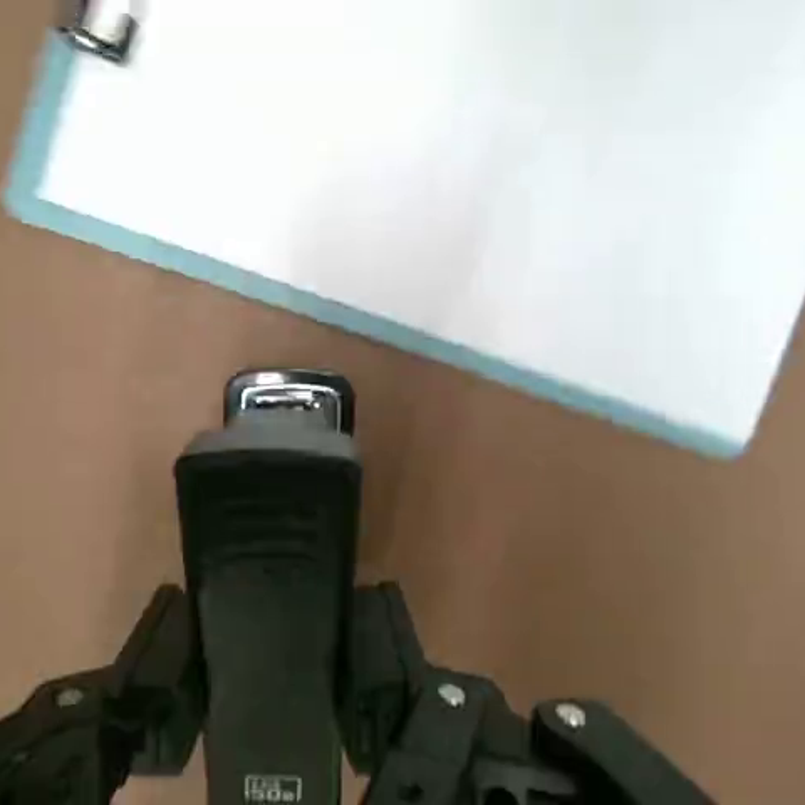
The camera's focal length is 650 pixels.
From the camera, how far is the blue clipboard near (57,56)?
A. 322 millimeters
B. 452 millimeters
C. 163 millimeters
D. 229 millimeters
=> D
